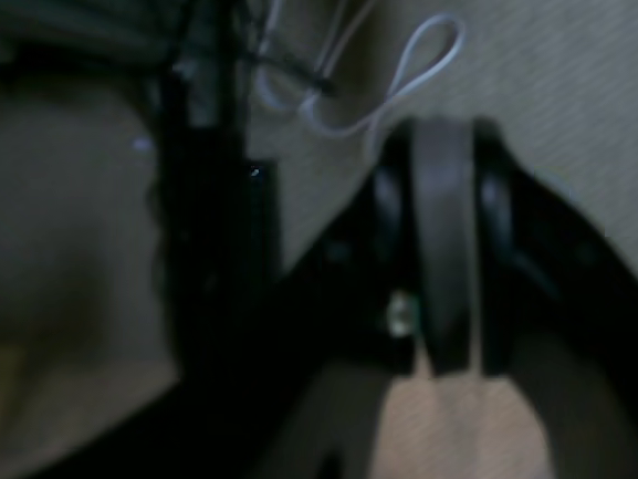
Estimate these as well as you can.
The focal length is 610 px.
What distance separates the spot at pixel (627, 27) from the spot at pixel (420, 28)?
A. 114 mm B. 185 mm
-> B. 185 mm
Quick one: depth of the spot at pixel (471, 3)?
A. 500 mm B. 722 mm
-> A. 500 mm
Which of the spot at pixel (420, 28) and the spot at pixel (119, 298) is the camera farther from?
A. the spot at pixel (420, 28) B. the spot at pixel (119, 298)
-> B. the spot at pixel (119, 298)
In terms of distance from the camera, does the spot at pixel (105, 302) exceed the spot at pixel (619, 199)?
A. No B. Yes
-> B. Yes
